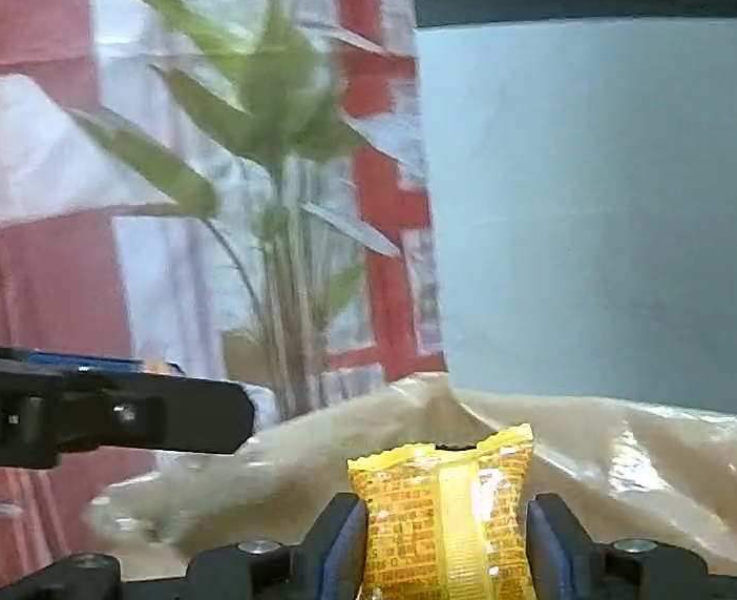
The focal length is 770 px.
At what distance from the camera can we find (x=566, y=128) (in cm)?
112.3

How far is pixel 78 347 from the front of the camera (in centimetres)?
60.5

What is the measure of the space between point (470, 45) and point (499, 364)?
47.7 cm

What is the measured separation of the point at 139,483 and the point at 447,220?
2.946ft

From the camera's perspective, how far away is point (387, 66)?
802mm

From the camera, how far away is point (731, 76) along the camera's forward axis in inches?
44.49

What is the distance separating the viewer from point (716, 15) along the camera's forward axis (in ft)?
3.733

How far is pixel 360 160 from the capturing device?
79.1 cm

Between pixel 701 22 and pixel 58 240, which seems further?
pixel 701 22

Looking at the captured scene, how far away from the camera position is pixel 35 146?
56.4 cm

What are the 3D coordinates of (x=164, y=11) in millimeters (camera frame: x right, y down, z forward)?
(-178, -246, 627)

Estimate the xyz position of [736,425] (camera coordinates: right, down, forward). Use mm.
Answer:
(141, 48, 276)

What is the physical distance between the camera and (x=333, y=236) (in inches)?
30.60

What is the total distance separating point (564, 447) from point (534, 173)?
0.861 meters

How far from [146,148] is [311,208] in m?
0.184

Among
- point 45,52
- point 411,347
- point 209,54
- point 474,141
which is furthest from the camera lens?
point 474,141

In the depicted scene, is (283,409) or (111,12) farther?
(283,409)

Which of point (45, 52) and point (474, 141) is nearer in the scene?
point (45, 52)

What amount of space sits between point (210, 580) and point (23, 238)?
54.5 cm

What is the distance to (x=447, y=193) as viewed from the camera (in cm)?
111.9

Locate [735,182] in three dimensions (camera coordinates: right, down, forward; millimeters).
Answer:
(587, -194, 1157)

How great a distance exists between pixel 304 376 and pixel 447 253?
1.419 feet

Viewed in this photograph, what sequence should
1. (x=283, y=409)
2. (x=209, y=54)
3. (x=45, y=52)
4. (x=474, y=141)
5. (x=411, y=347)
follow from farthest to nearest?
(x=474, y=141) > (x=411, y=347) > (x=283, y=409) > (x=209, y=54) > (x=45, y=52)
